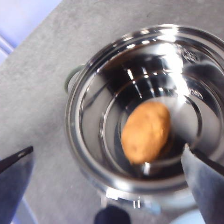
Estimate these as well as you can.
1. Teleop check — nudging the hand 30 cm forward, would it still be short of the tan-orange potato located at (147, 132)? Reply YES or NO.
NO
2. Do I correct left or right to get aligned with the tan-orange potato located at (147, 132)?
right
